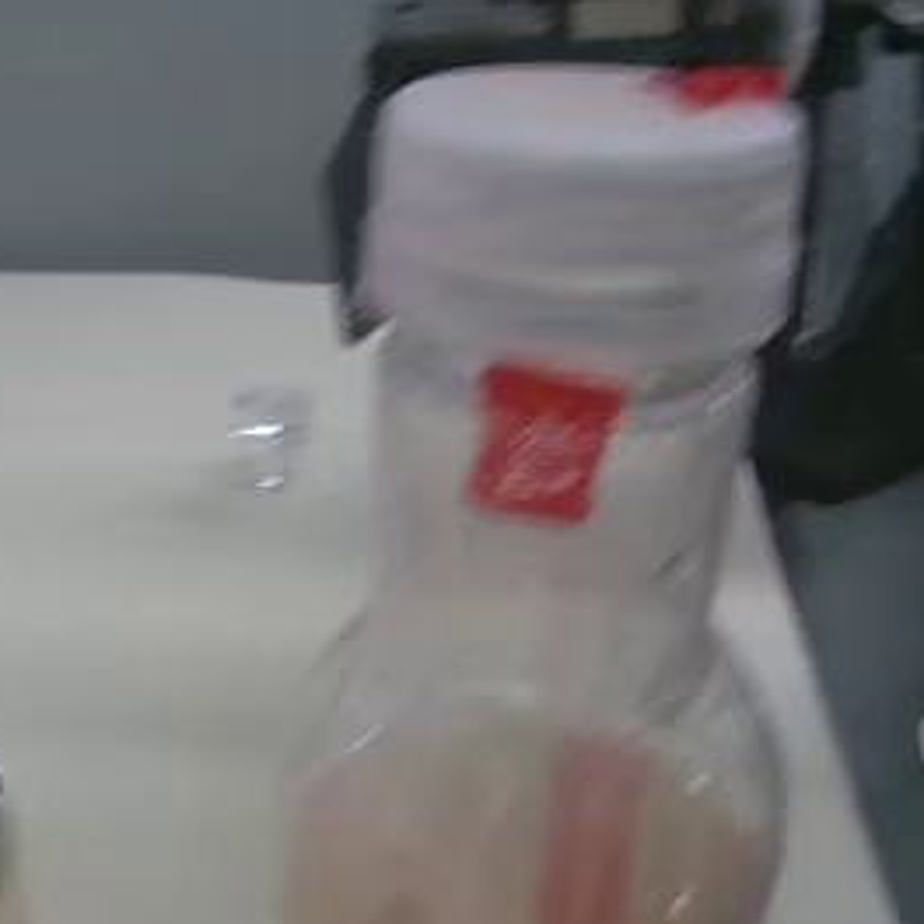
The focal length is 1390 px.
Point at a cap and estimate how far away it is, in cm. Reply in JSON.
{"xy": [593, 211], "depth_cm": 11.7}
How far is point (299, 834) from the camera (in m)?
0.163
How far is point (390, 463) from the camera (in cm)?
14.4
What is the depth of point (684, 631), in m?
0.150
